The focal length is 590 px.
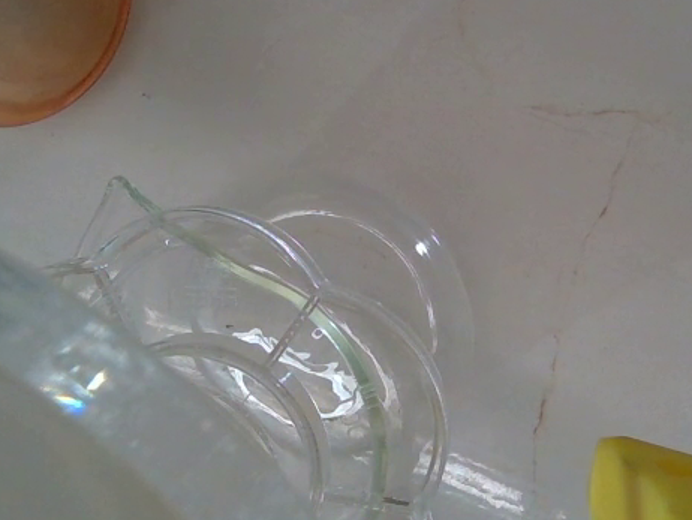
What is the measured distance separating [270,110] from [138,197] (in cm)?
6.1

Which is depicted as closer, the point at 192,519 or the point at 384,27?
the point at 384,27

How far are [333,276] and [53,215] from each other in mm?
114

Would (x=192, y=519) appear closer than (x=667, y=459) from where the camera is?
No

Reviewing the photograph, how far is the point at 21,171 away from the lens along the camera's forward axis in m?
0.236

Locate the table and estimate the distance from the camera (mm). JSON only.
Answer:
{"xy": [682, 119], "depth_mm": 194}

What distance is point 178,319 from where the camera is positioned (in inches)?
9.04

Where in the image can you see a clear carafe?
(307,328)

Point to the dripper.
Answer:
[8, 328]

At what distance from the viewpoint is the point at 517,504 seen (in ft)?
0.713

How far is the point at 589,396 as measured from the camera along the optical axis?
0.209 metres

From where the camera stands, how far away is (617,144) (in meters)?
0.199

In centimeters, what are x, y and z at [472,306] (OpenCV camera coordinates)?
(4.6, 1.7, 21.2)

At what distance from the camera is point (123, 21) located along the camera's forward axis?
213 millimetres

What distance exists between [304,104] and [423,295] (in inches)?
3.23

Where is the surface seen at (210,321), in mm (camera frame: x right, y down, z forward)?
(-51, 23, 227)

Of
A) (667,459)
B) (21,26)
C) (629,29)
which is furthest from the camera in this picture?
(21,26)

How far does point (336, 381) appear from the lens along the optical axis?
0.220 meters

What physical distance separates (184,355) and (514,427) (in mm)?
128

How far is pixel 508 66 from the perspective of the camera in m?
0.202
